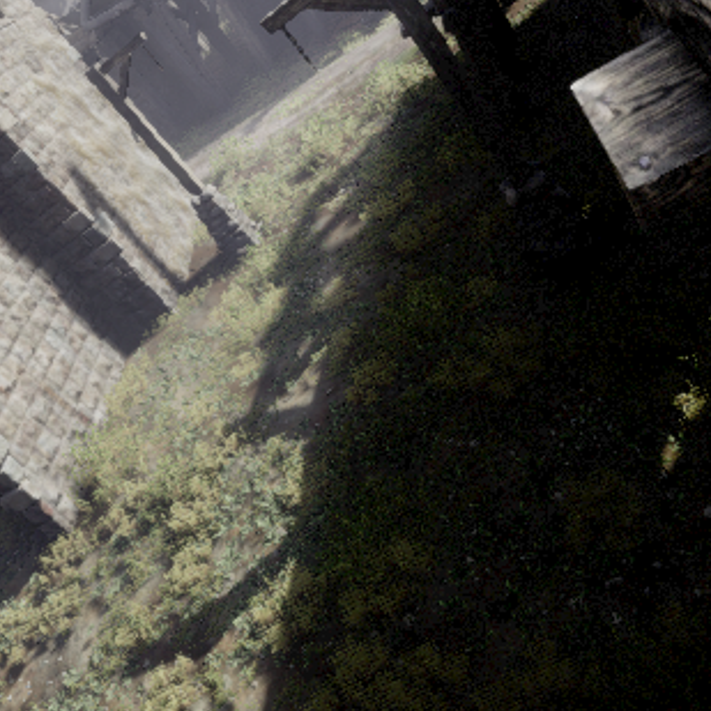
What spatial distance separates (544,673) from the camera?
6302mm

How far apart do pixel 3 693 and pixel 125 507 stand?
9.60ft

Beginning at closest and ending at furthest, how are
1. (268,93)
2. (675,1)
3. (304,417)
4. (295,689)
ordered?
(675,1), (295,689), (304,417), (268,93)

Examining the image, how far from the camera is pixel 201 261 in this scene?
56.4 ft

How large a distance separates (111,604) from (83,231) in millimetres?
7459

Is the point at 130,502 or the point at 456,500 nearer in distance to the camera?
the point at 456,500

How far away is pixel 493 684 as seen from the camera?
20.9 feet

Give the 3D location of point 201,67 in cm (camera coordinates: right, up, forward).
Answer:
(-622, 1159, 2776)

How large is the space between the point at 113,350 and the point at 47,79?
6605 millimetres

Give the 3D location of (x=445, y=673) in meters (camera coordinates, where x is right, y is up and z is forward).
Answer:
(0.65, -2.56, 6.73)

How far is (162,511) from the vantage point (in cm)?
1112

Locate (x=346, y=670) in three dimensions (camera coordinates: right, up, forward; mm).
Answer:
(-170, -2816, 7273)

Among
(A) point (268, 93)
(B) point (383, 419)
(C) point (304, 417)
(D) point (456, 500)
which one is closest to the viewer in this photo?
(D) point (456, 500)

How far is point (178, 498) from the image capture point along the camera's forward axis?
1122cm

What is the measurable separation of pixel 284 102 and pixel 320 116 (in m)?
3.86

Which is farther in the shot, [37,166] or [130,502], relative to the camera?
[37,166]

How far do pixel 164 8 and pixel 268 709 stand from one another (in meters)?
26.1

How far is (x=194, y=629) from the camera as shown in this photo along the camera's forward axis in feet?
30.0

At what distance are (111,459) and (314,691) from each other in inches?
262

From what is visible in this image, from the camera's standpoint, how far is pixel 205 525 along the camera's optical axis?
10379 millimetres

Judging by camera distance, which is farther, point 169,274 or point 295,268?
point 169,274

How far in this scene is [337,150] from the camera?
1778 centimetres

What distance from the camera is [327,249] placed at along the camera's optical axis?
47.6 ft
